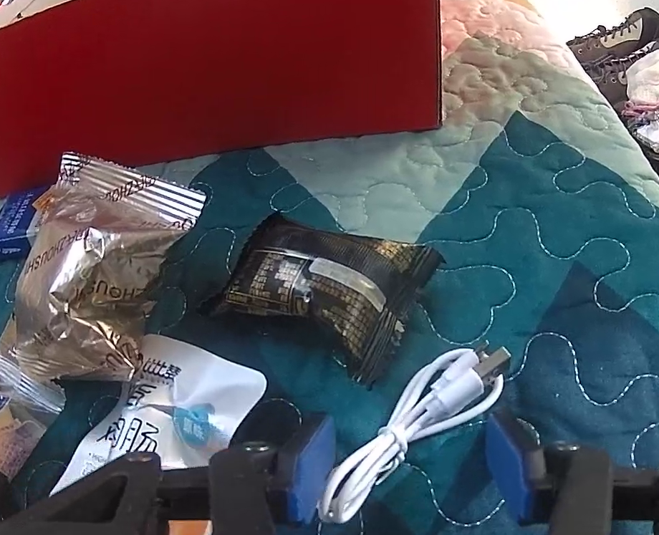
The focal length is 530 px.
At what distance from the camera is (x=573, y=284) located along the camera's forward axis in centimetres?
18.9

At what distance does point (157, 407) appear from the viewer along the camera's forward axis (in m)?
0.168

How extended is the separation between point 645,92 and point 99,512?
74.0cm

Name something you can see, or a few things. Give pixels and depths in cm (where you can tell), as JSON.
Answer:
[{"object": "black snack packet", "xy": [316, 287], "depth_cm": 17.2}, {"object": "coiled white USB cable", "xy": [417, 427]}]

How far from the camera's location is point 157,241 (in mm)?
177

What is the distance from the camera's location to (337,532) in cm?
14.7

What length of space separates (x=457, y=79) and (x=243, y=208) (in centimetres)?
14.5

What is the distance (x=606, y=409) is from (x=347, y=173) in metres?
0.155

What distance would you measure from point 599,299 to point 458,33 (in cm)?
22.5

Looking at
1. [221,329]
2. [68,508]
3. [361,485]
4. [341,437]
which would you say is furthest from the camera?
[221,329]

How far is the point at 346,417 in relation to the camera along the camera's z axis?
0.172 meters

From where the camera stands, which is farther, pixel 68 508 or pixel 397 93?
pixel 397 93

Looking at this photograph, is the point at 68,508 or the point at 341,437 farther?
the point at 341,437

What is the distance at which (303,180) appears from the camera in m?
0.253

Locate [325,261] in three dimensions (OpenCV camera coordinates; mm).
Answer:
(-1, -2, 177)

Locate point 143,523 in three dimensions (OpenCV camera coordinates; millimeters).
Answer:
(-29, 37, 70)

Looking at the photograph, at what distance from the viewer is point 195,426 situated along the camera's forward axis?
0.531 feet

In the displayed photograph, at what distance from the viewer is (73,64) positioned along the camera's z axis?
0.226 m
